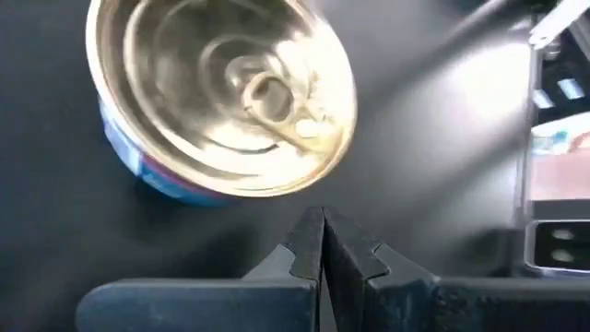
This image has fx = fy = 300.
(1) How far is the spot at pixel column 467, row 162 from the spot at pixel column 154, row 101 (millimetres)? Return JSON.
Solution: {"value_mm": 235}
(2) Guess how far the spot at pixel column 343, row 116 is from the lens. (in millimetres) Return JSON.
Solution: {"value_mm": 103}
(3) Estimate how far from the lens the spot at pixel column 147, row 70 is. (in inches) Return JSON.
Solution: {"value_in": 3.1}
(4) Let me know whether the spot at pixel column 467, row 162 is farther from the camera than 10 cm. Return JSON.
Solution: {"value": true}
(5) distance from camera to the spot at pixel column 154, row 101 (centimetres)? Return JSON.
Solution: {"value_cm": 7.8}
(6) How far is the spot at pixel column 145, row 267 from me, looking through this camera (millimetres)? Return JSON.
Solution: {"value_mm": 104}
